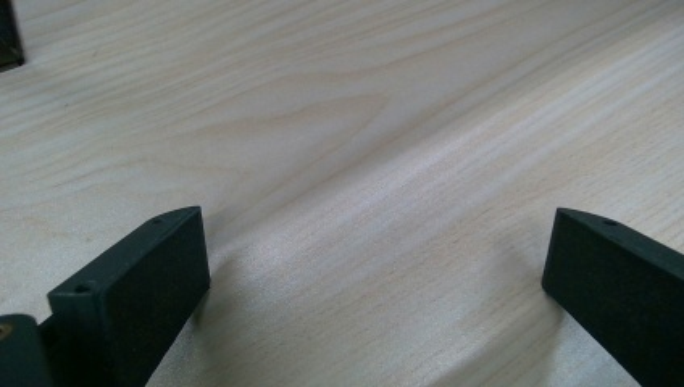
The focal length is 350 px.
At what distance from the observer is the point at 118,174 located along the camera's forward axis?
5.57 inches

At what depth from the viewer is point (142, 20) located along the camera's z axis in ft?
0.630

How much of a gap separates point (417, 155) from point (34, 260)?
0.486 ft

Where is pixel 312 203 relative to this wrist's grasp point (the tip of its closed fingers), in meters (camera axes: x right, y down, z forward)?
(-0.021, -0.004, 0.021)

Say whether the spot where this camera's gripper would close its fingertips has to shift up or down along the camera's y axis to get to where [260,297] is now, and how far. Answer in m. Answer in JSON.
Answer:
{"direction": "down", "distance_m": 0.028}

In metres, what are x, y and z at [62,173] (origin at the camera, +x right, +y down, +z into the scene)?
(-0.115, -0.008, 0.142)

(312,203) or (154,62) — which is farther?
(154,62)

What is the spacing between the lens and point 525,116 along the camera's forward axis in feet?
0.506

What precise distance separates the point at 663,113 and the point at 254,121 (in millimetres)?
181

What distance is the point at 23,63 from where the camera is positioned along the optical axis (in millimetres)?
174

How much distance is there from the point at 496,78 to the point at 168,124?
0.508 ft

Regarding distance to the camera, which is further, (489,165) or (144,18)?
(144,18)

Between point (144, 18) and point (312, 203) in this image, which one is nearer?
point (312, 203)

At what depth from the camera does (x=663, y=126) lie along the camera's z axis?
151 mm

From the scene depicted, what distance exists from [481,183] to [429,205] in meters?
0.024

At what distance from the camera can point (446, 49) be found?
18.1cm

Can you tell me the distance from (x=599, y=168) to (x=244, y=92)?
15.6 cm

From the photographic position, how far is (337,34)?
0.185 metres

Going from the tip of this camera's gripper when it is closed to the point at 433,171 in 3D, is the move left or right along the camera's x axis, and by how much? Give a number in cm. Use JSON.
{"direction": "right", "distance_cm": 2.7}

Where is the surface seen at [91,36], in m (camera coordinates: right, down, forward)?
(-0.134, -0.084, 0.185)

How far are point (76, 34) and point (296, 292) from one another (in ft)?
0.612

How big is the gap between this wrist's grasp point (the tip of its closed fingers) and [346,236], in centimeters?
1.8

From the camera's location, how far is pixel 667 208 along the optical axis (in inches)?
5.21

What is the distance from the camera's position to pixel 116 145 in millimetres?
149

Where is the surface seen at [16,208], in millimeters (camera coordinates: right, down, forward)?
(-126, 6, 135)
